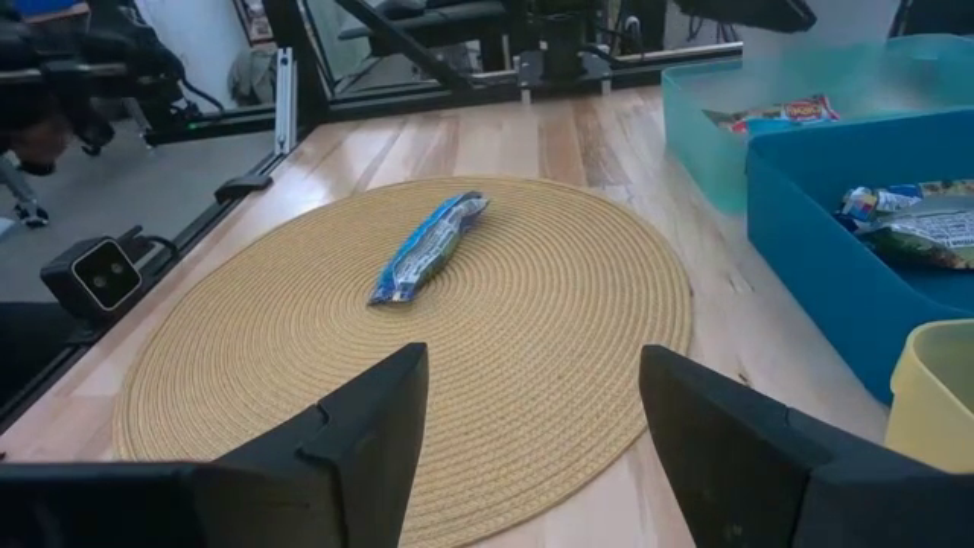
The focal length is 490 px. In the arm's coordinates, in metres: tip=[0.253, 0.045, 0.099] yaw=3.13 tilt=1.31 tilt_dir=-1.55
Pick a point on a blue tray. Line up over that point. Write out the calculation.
Blue tray: at (868, 302)
Spot straight below the gripper: below the picture
Offset right in the picture ~ 0.152 m
Offset up in the picture ~ 0.095 m
Picture right, in the arm's axes = (cos(yaw), sin(yaw)) = (cos(3.13), sin(3.13)) = (-1.000, 0.012)
Picture up, in the arm's axes = (-sin(yaw), cos(yaw)) = (-0.012, -1.000)
Move = offset right * picture right + offset up * picture up = 0.152 * (-1.000, 0.012) + 0.095 * (-0.012, -1.000) = (-0.153, -0.093) m
Goal = tip + move = (0.253, 0.045) + (-0.153, -0.093) = (0.100, -0.048) m
Distance to move = sqrt((-0.153)**2 + (-0.093)**2) = 0.179 m
Lined up already (within 0.02 m)? 0.179 >= 0.02, so no
